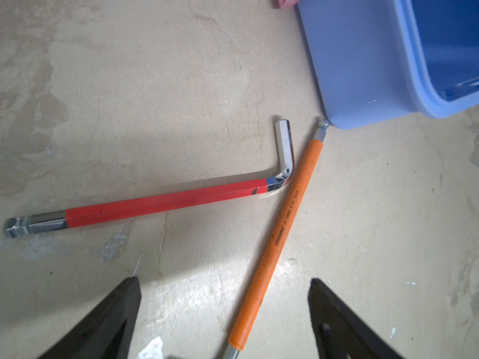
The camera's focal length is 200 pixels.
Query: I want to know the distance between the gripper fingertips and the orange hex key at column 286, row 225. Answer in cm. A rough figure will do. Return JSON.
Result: {"value_cm": 8}
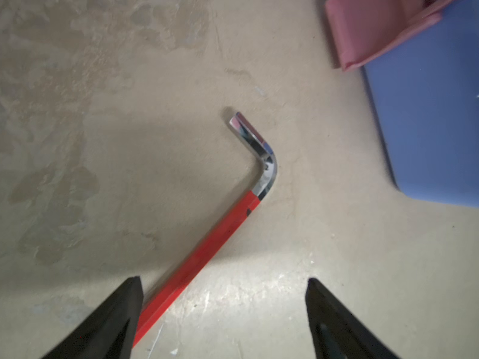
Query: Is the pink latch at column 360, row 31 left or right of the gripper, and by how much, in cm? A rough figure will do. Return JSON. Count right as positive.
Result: {"right_cm": 9}
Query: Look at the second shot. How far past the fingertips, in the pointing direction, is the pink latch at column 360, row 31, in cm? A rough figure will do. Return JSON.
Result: {"value_cm": 10}
